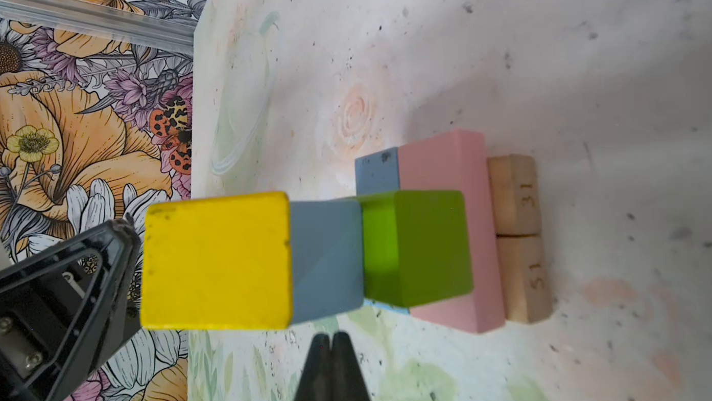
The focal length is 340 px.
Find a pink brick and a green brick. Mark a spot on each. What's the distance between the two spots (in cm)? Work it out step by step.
Pink brick: at (443, 162), depth: about 11.6 cm
Green brick: at (416, 237), depth: about 9.6 cm
Difference across the image: about 2.4 cm
Depth difference = 11.6 - 9.6 = 2.0 cm
Distance = sqrt(difference across the image^2 + depth difference^2) = sqrt(2.4^2 + 2.0^2) = 3.1 cm
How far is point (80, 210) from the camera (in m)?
0.60
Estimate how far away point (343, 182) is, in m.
0.22
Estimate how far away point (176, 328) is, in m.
0.08
